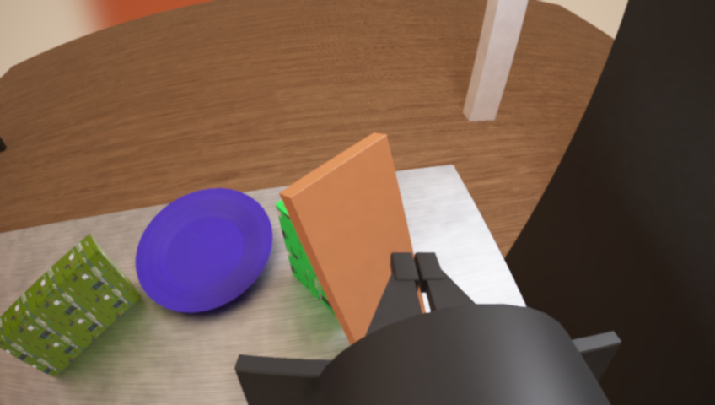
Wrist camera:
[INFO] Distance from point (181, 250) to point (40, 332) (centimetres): 23.4
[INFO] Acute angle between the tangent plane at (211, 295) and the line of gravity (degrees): 69
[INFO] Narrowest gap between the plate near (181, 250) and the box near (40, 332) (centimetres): 1.0
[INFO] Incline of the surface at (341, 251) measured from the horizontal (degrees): 67
